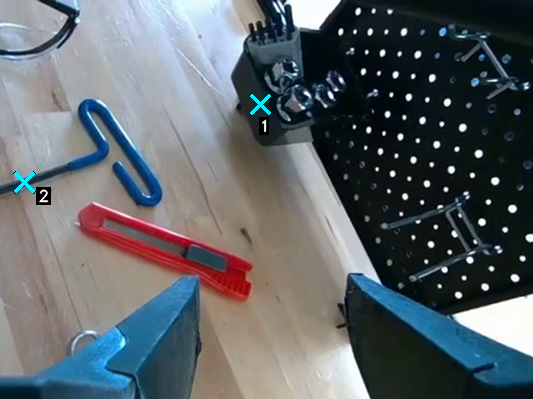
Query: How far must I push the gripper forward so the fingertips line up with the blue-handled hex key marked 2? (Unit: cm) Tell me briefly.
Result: About 17.5 centimetres, forward only.
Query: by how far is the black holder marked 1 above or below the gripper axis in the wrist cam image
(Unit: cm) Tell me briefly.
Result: Go 3.1 centimetres up.
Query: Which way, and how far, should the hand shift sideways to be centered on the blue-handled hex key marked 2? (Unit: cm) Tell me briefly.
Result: About 16.1 centimetres to the left, I think.
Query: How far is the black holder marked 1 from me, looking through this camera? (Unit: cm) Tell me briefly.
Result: It's roughly 35.0 centimetres from the lens.
